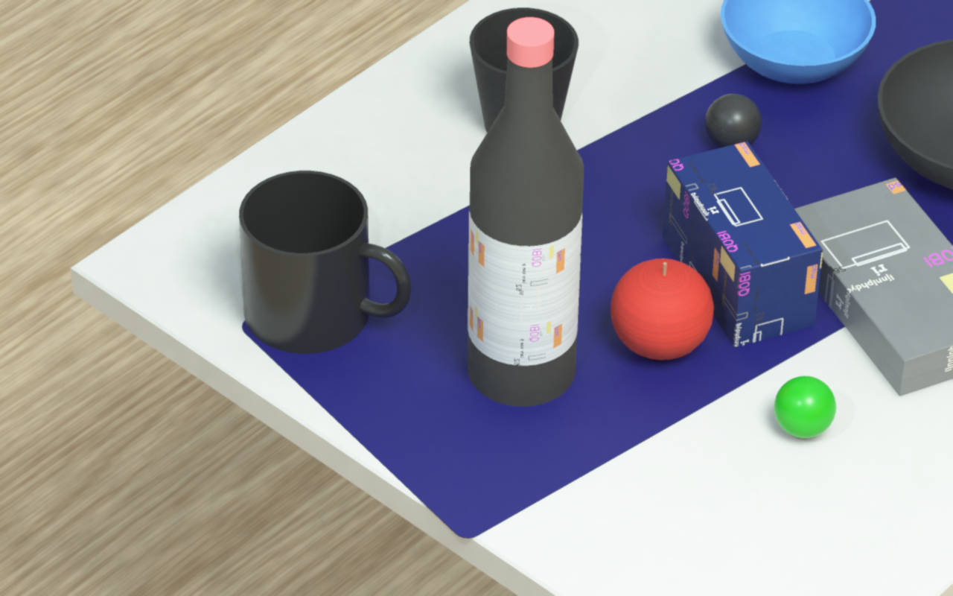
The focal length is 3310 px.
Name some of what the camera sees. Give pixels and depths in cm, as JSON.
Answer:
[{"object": "ball", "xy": [732, 121], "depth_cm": 247.0}, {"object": "box", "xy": [742, 243], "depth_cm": 231.2}]

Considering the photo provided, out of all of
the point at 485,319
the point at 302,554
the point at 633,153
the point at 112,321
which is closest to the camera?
the point at 485,319

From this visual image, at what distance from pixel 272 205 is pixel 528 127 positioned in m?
0.266

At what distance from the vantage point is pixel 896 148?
244.8cm

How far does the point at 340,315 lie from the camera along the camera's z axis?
91.32 inches

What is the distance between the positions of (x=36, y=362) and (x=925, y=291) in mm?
1266

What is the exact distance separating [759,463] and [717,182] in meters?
0.219

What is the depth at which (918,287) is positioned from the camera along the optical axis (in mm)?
2339

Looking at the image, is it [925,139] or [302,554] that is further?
[302,554]

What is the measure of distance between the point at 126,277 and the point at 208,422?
90.3cm

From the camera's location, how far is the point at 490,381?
2291mm

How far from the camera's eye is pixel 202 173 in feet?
11.681

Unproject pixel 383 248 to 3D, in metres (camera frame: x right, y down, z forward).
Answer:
(-0.065, -0.034, 2.295)

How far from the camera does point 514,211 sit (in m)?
2.176

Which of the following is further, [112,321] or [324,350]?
[112,321]

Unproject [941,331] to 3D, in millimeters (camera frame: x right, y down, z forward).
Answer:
(324, 24, 2306)

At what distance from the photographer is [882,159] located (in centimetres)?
249.4

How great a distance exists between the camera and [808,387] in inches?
88.81
